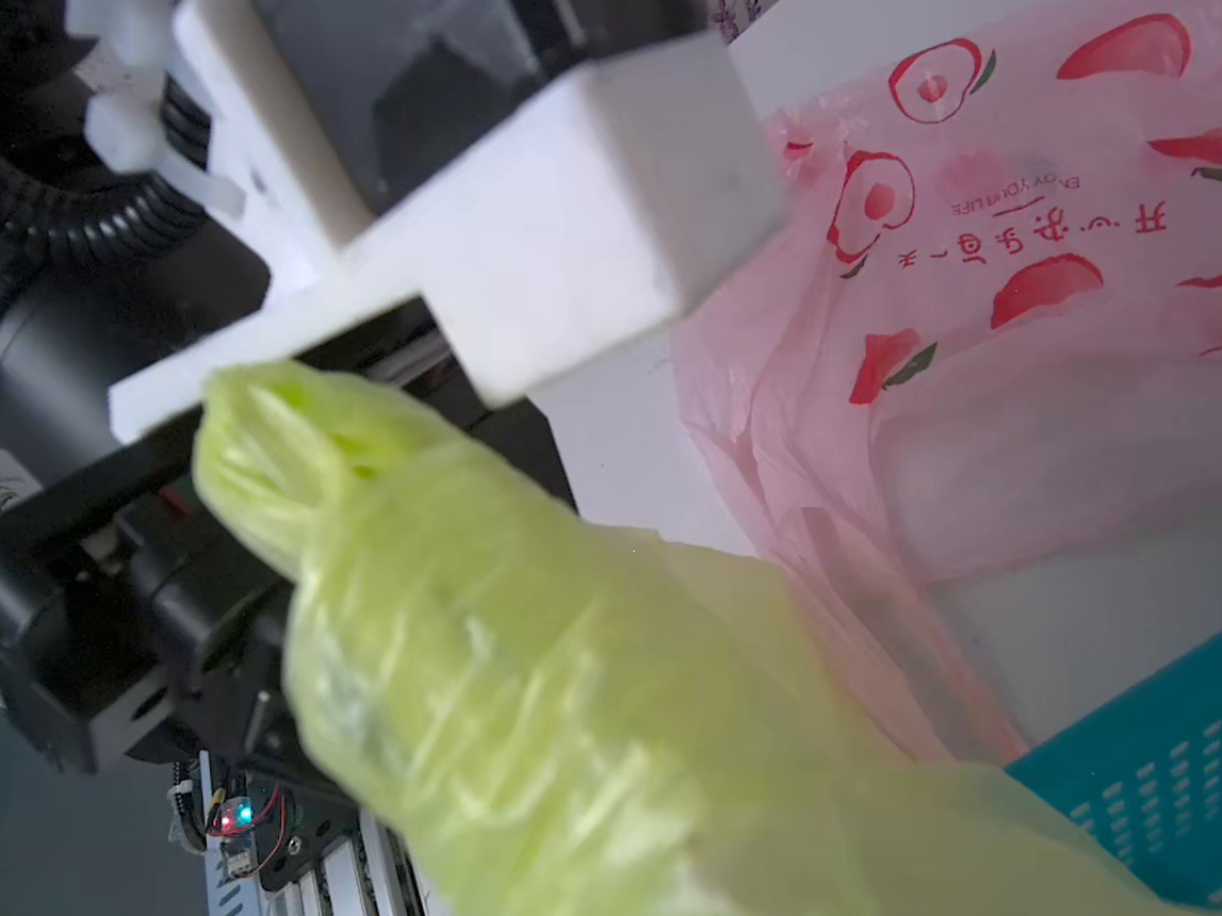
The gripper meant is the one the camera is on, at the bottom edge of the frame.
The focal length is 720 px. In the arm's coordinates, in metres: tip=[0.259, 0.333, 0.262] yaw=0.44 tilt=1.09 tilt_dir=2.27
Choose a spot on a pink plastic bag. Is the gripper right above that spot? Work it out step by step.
Pink plastic bag: at (1185, 234)
Going straight down, the gripper lands at: (604, 895)
Offset right in the picture ≈ 0.201 m
Offset up in the picture ≈ 0.283 m
Picture right, in the arm's axes = (cos(yaw), sin(yaw)) = (cos(0.44), sin(0.44)) = (0.905, 0.426)
Picture up, in the arm's axes = (-sin(yaw), cos(yaw)) = (-0.426, 0.905)
Move = offset right × picture right + offset up × picture up = 0.201 × (0.905, 0.426) + 0.283 × (-0.426, 0.905) = (0.061, 0.342) m
New position = tip + move = (0.259, 0.333) + (0.061, 0.342) = (0.320, 0.675) m
Distance to move = √(0.061² + 0.342²) = 0.347 m
Lined up (within 0.02 m)? 0.347 ≥ 0.02, so no
